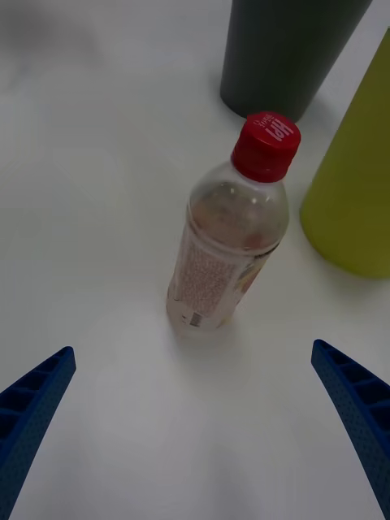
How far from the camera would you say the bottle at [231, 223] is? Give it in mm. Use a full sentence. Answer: Looking through the camera, the bottle at [231, 223] is about 185 mm away.
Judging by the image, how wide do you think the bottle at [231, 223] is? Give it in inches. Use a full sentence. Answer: The bottle at [231, 223] measures 2.5 in across.
